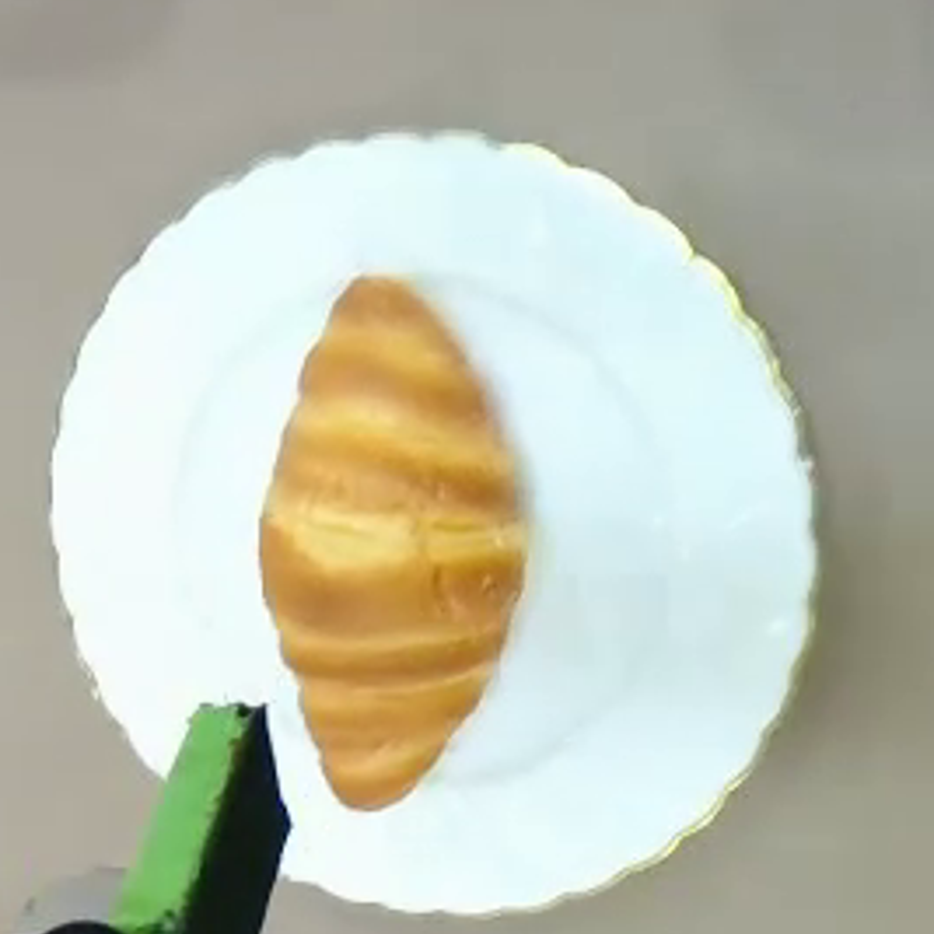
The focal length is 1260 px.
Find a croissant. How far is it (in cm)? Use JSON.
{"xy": [386, 540], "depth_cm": 30.9}
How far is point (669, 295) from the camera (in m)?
0.323
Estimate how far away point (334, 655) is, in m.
0.322
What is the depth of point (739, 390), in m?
0.321
